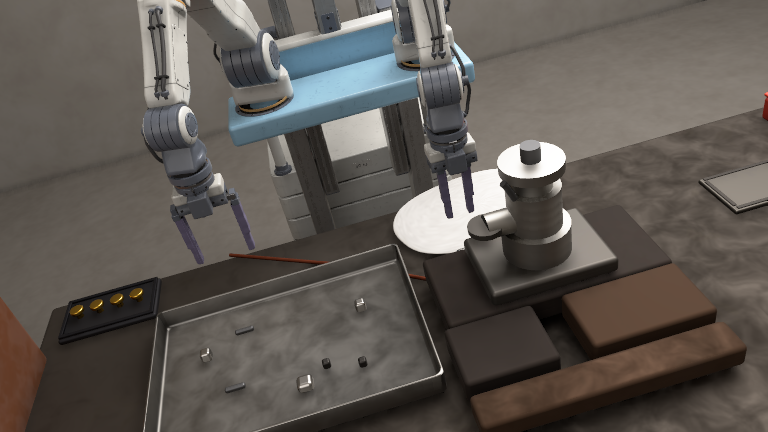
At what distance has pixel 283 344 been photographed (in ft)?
3.758

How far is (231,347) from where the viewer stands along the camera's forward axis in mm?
1166

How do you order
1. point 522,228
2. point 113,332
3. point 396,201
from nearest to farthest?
point 522,228
point 113,332
point 396,201

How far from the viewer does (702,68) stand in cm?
307.5

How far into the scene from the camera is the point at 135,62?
323.9cm

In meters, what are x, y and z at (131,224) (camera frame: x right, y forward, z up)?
(-1.166, 2.949, -0.039)

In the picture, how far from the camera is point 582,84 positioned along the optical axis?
3180mm

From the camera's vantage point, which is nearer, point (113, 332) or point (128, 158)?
point (113, 332)

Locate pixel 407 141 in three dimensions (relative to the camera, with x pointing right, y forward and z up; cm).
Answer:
(6.3, 170.3, 19.9)

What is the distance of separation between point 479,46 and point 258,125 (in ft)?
8.155

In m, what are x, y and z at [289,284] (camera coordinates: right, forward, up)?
(-0.184, 1.244, -0.133)

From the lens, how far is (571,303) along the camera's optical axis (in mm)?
1021

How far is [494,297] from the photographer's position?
1.033 metres

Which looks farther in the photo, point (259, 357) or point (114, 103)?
point (114, 103)

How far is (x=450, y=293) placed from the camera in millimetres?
1093

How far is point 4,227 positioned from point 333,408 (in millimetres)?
2850

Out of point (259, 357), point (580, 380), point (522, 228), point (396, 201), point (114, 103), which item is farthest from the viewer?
point (114, 103)

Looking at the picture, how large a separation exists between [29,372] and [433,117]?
0.871 metres

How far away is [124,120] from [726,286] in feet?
10.170

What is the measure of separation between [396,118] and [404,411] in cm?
86.9

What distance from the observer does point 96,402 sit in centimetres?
113.3

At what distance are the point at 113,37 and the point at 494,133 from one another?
192.3 centimetres

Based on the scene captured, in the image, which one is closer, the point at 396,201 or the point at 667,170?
the point at 667,170
